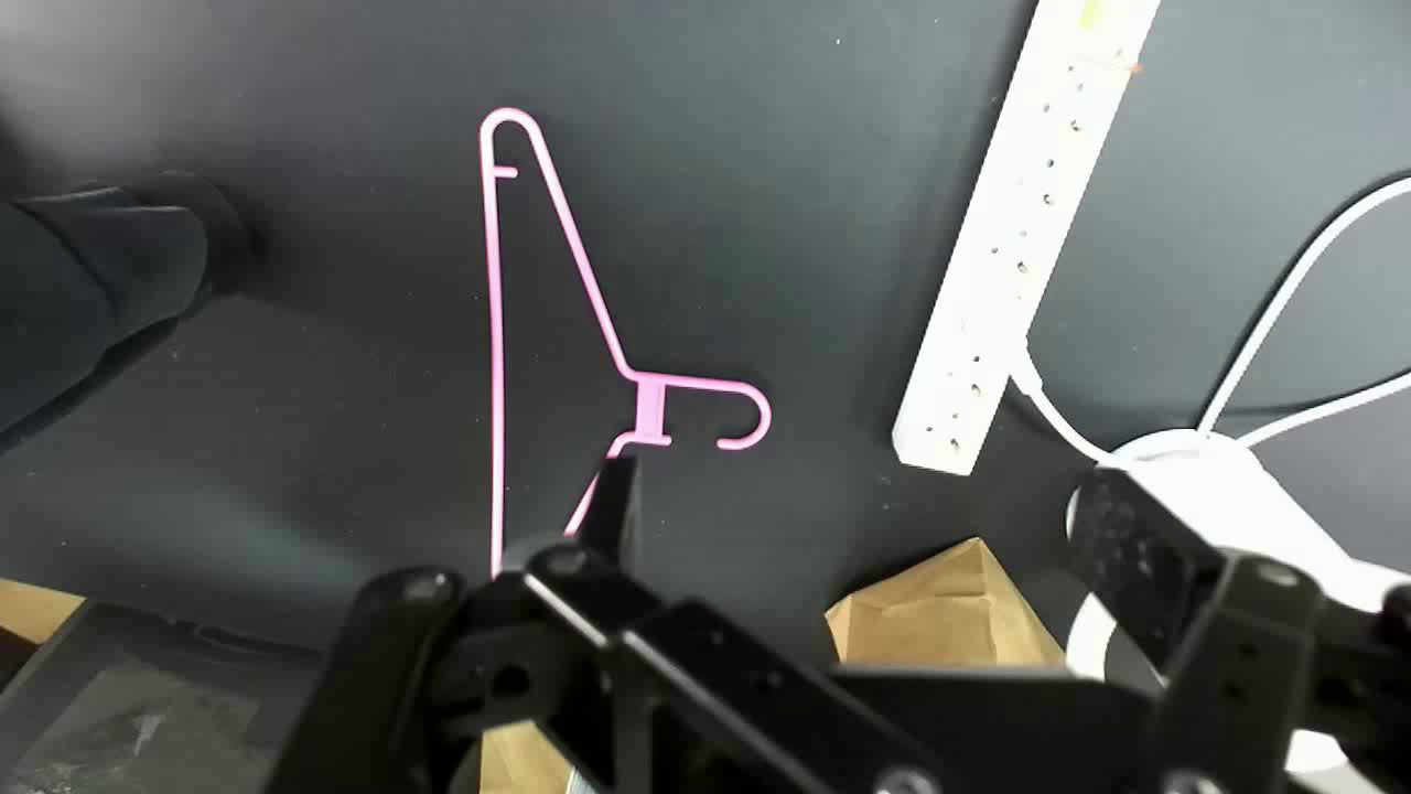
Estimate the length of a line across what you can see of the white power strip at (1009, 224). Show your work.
Actual size ≈ 6.0 cm
Edges: (966, 210), (1064, 243)
Size in the image = √((1064 - 966)² + (243 - 210)²) = 103 px
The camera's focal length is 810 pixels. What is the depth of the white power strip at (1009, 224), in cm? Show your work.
Depth = focal length · actual size / size in the image = 810 · 6.0 / 103 = 47.2 cm
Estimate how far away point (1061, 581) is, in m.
0.628
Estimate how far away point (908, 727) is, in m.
0.085
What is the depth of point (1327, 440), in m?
0.565
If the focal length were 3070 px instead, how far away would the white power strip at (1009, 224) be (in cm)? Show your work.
Depth = focal length · actual size / size in the image = 3070 · 6.0 / 103 = 178.8 cm
